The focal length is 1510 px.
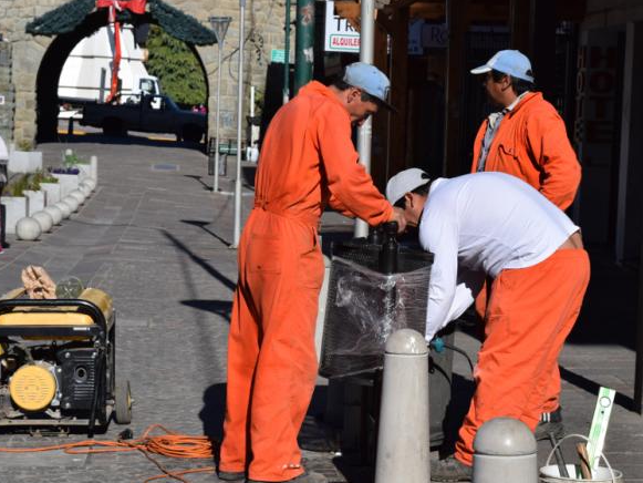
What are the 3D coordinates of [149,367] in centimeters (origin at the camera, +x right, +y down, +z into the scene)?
(-115, 84, 1011)

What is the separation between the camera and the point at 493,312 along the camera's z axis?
7.03 meters

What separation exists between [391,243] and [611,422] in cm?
240

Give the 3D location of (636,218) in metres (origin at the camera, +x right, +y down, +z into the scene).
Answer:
(3.75, -0.27, 17.98)

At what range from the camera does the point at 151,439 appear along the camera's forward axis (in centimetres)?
770

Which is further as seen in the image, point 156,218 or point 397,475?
point 156,218

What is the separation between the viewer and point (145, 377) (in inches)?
383

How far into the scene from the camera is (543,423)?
7744 mm

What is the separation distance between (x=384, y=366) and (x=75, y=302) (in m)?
2.05

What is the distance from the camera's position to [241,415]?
23.1 feet

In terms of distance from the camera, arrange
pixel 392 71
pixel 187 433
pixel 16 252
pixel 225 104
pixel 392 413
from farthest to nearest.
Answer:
pixel 225 104 → pixel 392 71 → pixel 16 252 → pixel 187 433 → pixel 392 413

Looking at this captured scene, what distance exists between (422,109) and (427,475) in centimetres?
2451

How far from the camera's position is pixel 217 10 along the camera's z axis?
43.9 m

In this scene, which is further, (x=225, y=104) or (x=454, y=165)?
(x=225, y=104)

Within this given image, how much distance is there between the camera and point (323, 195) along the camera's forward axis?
694cm

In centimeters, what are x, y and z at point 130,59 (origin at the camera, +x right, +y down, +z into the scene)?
(-821, -781, 6476)

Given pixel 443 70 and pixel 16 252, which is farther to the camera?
pixel 443 70

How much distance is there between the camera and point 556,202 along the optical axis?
8124 mm

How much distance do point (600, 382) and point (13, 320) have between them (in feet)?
13.3

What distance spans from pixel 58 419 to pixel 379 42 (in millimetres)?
18218

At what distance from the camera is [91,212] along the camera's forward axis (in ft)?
80.4

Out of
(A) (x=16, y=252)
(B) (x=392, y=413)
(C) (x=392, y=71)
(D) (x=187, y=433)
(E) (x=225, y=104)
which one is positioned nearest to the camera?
(B) (x=392, y=413)

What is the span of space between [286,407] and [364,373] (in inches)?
16.0
